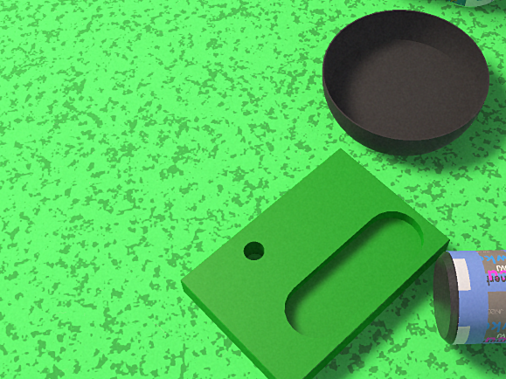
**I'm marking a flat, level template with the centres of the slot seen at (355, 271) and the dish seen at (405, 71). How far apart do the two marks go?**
18.6 centimeters

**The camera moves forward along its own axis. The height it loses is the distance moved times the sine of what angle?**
59 deg

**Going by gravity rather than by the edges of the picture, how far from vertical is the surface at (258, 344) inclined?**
90 deg

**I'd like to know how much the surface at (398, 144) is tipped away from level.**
86 deg

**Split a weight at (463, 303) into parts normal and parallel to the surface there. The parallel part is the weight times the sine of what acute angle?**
30 deg

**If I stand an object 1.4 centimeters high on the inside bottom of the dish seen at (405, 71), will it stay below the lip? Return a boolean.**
True

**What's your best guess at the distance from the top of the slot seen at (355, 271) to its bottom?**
1.1 centimeters

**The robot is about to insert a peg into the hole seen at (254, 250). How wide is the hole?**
1.6 centimeters

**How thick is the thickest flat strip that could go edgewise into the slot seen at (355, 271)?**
4.5 centimeters

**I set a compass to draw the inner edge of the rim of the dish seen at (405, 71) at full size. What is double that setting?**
13.8 centimeters

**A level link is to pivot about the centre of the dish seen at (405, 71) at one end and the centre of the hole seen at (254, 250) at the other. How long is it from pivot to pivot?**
20.5 centimeters

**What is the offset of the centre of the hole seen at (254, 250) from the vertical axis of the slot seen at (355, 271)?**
7.8 centimeters

